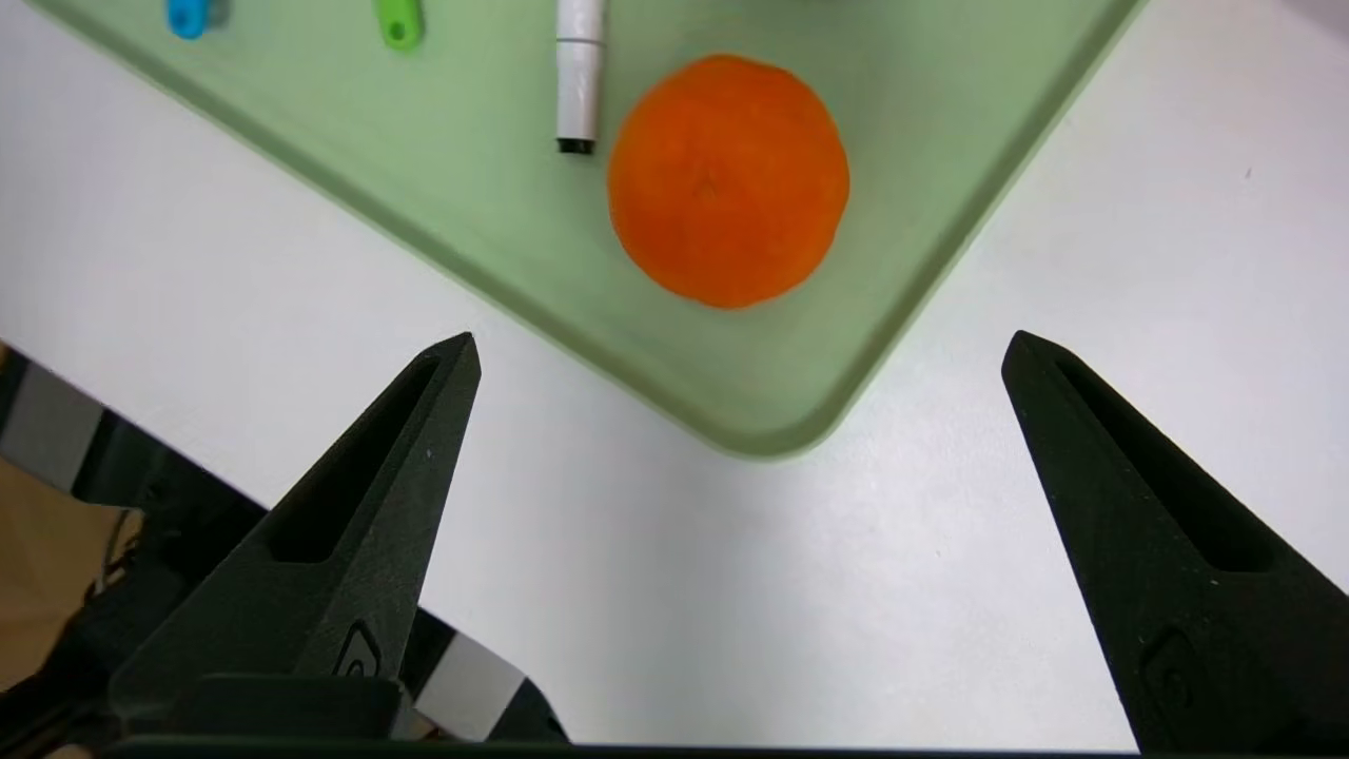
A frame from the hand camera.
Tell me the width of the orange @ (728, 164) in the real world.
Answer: Looks like 2.6 in.
